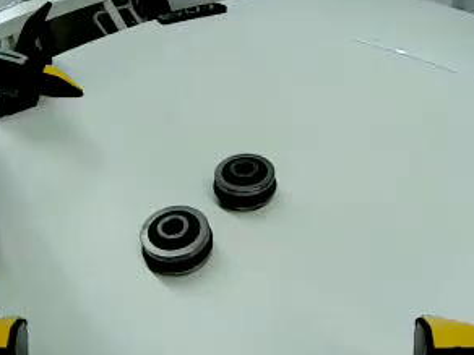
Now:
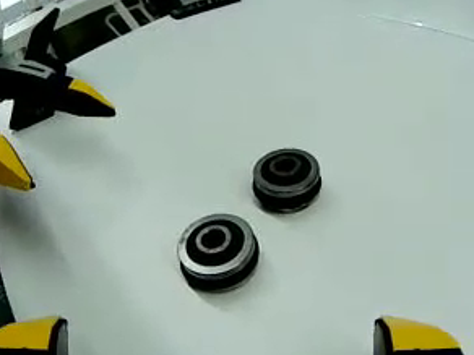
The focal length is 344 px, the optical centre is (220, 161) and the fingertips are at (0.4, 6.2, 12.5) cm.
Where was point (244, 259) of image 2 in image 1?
[198, 246]
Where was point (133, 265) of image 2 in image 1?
[99, 245]
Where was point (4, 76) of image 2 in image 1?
out of view
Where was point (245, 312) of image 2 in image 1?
[197, 294]
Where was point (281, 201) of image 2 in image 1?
[238, 199]
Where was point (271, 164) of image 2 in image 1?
[232, 166]
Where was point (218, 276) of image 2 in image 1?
[173, 259]
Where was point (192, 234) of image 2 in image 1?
[154, 221]
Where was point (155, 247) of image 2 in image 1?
[119, 229]
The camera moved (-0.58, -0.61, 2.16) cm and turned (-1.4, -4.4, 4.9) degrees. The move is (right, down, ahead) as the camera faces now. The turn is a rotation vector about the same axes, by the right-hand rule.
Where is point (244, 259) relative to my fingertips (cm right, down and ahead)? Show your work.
Match in image 1: (198, 246)
Lens distortion: small
With the camera's turn undone = (198, 246) rotated by (1.4, 4.4, -4.9) degrees = (231, 237)
Parallax in y = 237 − 259 = -22 px
Pixels from centre = 237 − 161 = 76 px
Depth = (focal length × move down − pixels from centre × move ahead) / parallax = (344 × (-0.61) − 76 × 2.16) / (-22) = (-209.84 − 164.16) / (-22) = -374 / (-22) = 17.0 cm
Right of the camera ≈ 1.2 cm
Down from the camera ≈ 5.0 cm
Offset = (right, down, depth) − fingertips = (1.2, 5.0, 17.0) − (0.4, 6.2, 12.5) = (0.8, -1.2, 4.5) cm
Between the fingers? no
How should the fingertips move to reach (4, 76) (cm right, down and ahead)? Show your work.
Match in image 1: out of view, so can't triangulate
Depth by eye ≈ 23.8 cm
Right of the camera ≈ -18.0 cm
Down from the camera ≈ -7.0 cm
Offset = (right, down, depth) − fingertips = (-18.0, -7.0, 23.8) − (0.4, 6.2, 12.5) = (-18.4, -13.2, 11.3) cm
Between the fingers? no
